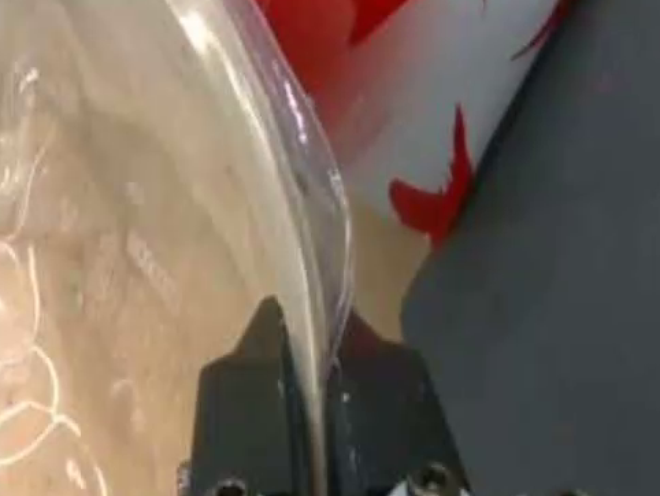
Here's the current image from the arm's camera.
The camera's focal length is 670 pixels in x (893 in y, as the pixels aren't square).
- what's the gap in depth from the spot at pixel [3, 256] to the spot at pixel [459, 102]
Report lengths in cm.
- Around 32.2 cm
